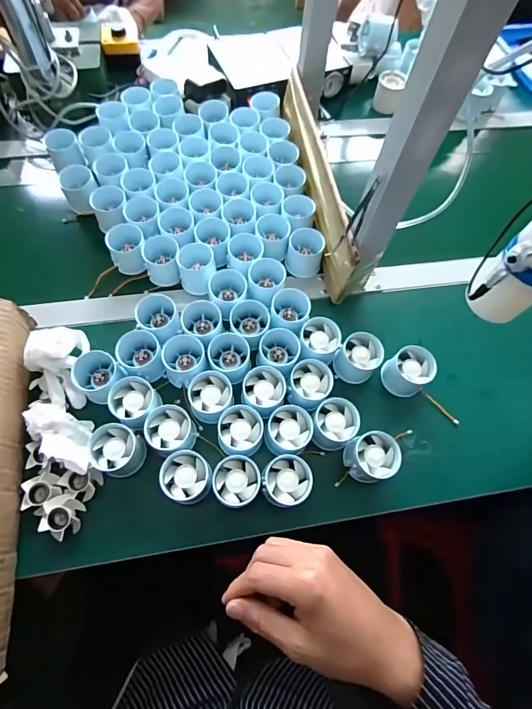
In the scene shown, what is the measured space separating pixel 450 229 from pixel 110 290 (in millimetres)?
1034

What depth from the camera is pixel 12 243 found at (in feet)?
2.759

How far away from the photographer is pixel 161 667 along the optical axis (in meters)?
0.513

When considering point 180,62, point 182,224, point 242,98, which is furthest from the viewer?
point 180,62

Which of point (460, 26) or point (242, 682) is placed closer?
point (460, 26)

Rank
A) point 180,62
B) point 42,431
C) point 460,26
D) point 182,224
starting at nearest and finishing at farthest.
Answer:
point 460,26, point 42,431, point 182,224, point 180,62

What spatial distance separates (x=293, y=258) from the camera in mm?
574

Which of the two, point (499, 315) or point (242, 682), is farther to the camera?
point (242, 682)

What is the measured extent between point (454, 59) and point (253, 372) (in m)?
0.346

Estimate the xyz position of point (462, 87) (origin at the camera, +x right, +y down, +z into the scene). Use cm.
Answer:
(15.9, -21.7, 30.6)

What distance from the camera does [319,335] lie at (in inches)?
19.85

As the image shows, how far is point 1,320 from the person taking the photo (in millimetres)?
447

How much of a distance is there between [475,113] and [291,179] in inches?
18.06

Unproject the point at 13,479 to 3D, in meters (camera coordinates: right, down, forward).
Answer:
(-0.281, 0.139, 0.425)

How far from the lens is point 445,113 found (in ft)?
1.063

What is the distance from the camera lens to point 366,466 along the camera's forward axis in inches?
17.40

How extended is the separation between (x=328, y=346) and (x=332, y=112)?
56.9 cm

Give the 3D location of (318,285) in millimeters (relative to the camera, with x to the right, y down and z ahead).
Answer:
(79, -105, 580)

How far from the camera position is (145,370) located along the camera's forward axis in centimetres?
48.2

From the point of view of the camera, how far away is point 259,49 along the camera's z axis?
0.717 m

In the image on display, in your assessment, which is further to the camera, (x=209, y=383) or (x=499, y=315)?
(x=209, y=383)

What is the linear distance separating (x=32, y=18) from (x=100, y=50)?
17.4 cm

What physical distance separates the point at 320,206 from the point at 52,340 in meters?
0.409
